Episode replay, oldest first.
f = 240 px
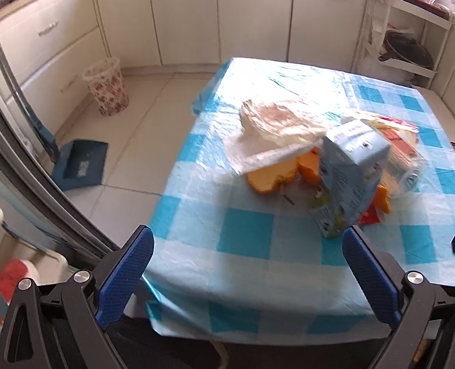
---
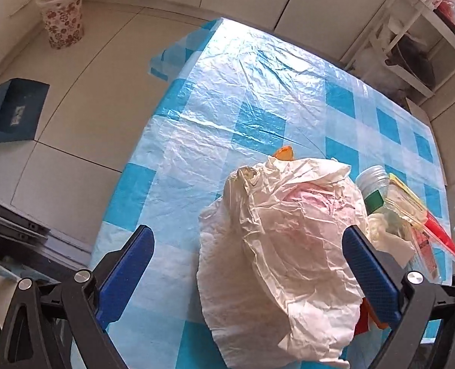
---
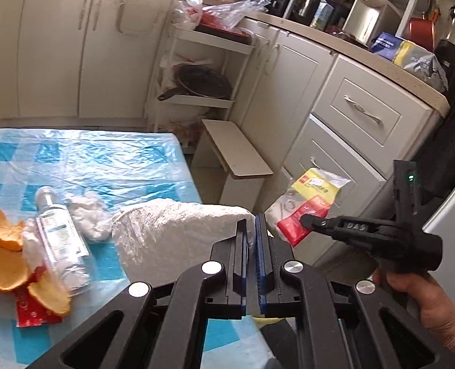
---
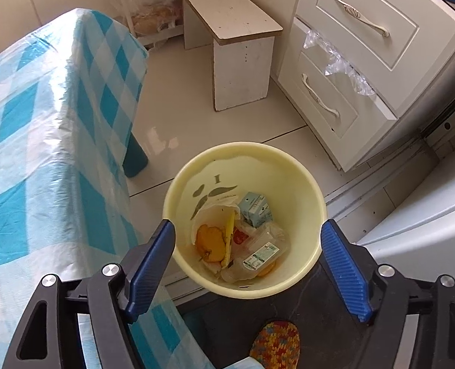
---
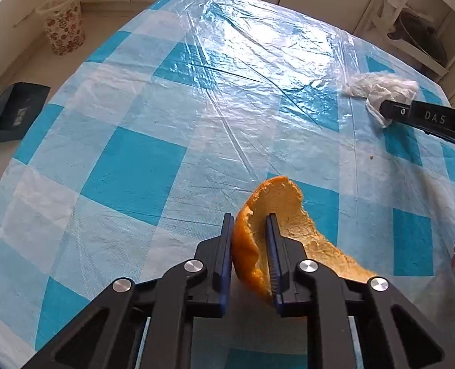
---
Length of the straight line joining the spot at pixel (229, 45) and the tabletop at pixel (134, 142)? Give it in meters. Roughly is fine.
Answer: 0.14 m
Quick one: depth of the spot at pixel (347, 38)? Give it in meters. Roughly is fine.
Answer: 0.26 m
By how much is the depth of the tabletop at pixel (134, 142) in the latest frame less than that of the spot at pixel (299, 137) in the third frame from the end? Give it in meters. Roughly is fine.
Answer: 0.61 m
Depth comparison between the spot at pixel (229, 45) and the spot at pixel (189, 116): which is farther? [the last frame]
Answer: the spot at pixel (229, 45)
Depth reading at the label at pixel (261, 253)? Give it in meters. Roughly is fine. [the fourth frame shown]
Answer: 0.41 m
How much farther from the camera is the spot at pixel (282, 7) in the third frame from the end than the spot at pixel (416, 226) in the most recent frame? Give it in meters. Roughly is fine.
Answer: 0.78 m
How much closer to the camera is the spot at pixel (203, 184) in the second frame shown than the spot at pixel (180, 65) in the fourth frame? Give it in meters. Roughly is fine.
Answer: 0.54 m
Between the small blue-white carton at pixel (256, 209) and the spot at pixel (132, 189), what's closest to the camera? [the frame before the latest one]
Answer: the small blue-white carton at pixel (256, 209)
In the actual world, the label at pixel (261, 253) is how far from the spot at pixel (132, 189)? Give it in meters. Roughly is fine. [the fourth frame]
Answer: 0.36 m
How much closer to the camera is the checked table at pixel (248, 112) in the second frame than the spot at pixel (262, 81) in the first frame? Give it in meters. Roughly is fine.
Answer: 0.19 m
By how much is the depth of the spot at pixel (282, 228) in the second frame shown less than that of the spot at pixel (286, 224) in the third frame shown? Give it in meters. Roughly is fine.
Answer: 0.18 m
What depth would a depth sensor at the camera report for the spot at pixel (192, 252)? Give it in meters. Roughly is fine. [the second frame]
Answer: 0.18 m
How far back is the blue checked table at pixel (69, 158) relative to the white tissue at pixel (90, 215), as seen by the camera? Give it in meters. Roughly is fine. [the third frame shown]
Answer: 0.08 m
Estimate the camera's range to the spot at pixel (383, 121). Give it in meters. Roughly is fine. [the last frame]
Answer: 0.19 m
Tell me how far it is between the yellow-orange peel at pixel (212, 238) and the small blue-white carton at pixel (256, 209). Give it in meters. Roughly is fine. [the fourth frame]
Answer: 0.11 m
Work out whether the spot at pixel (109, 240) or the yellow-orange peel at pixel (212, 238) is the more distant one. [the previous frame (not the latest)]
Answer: the yellow-orange peel at pixel (212, 238)
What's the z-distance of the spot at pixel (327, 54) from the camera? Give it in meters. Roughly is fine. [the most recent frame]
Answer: 0.23 m
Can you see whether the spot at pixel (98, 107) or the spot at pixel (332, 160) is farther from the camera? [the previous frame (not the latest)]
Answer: the spot at pixel (332, 160)
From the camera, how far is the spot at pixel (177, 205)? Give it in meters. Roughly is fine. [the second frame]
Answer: 0.19 m
